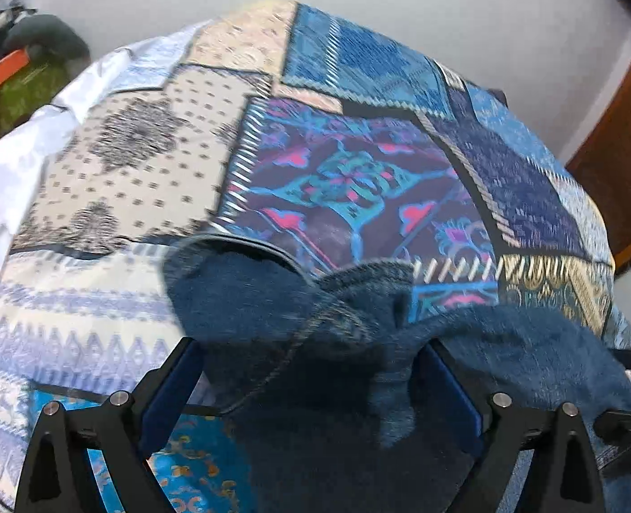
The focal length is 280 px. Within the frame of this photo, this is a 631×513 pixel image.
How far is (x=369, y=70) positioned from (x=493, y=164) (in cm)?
23.3

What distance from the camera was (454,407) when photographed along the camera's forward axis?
0.238 ft

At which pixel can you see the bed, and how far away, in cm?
[137, 164], 21.0 cm

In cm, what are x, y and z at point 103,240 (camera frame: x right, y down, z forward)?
(-16.9, -1.5, 17.4)

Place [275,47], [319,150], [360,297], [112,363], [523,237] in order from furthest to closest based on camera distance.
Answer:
[275,47] → [319,150] → [523,237] → [112,363] → [360,297]

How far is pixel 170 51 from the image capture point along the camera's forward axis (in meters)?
0.265

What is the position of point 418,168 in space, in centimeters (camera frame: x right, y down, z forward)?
(8.6, -7.4, 21.2)

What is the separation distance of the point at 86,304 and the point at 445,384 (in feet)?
0.700

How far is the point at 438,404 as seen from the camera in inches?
3.32

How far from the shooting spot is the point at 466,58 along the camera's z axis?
3.063 feet

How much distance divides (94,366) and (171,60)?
35.8 cm

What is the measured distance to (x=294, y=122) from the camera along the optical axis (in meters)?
0.270

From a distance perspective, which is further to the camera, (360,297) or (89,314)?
(89,314)

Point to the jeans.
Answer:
(353, 425)

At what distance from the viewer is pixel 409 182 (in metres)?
0.202

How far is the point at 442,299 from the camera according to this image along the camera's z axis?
149 mm

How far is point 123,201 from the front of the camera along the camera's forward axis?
0.634ft

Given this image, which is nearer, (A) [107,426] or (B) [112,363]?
(A) [107,426]

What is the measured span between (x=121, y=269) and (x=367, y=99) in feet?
1.115
